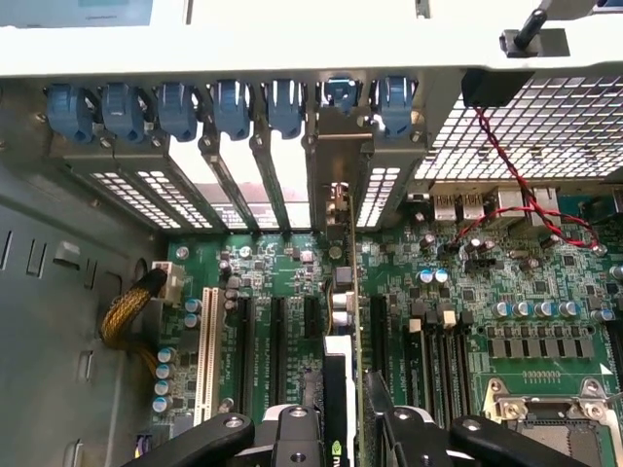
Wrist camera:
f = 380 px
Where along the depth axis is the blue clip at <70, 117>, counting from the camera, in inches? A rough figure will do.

Roughly 5 inches

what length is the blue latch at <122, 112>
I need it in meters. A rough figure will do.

Roughly 0.02 meters

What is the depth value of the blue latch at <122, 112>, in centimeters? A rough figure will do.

Roughly 14 centimeters

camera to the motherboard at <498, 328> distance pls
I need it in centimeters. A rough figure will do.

Roughly 23 centimeters

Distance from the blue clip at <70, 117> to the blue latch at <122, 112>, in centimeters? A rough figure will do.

Roughly 2 centimeters

